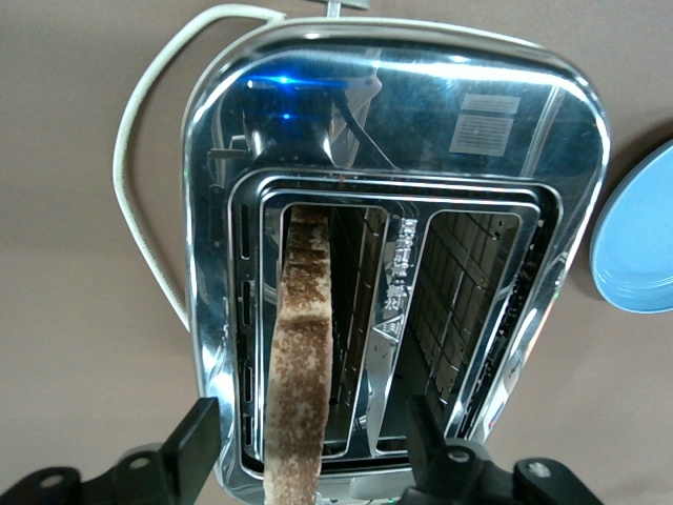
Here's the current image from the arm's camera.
Would the hand remain short of the blue plate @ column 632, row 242 following a 48 centimeters forward move along its axis? Reply YES or NO.
NO
Tell the distance of the fingers tips to the speckled bread slice @ column 300, row 368.
4.6 centimeters
Could you estimate how far the toaster is from the fingertips of the gripper?
11.3 centimeters
Looking at the wrist camera feed, what's the up/down separation between the blue plate and the gripper's pointing line?
up: 5.6 centimeters
